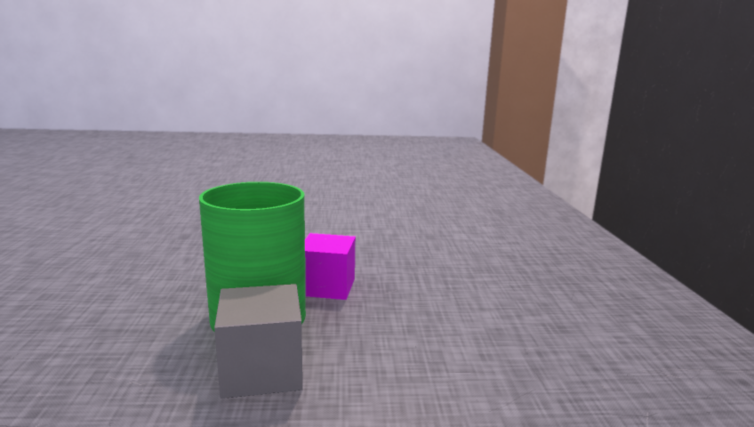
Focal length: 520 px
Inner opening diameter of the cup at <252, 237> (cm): 4.9cm
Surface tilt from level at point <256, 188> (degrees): 90 degrees
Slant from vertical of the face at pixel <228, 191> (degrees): 0 degrees
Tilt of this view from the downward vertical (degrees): 72 degrees
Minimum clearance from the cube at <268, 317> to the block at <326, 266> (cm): 5.3cm
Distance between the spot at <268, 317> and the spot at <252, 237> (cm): 4.4cm
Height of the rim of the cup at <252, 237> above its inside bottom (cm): 6.2cm
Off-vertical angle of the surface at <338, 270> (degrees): 0 degrees
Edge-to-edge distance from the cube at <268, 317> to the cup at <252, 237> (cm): 0.8cm
